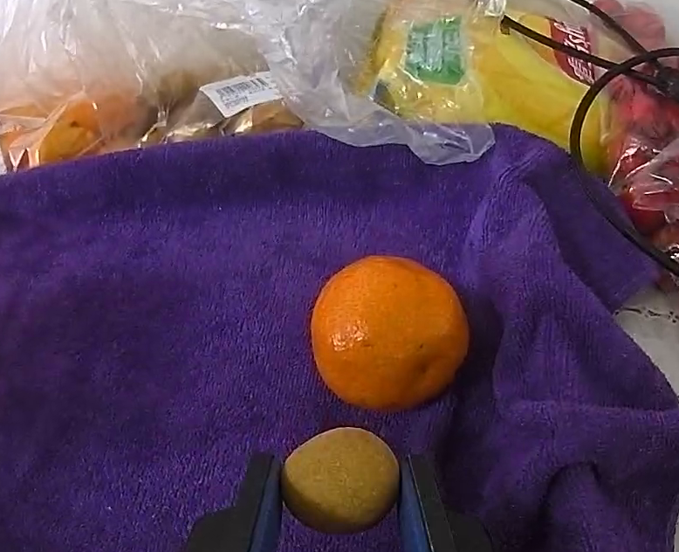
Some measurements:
1. How much further away from here is the spot at pixel (x=612, y=385) than the spot at pixel (x=264, y=528)?
3.3 centimeters.
2. Of the spot at pixel (x=556, y=268) and the spot at pixel (x=560, y=408), is the latter farther from the camera?
Nope.
3. The spot at pixel (x=130, y=170): how much farther than the spot at pixel (x=390, y=8)?
3.5 centimeters.
4. What distance is the spot at pixel (x=360, y=120) from the camera at?
14.3 centimeters.
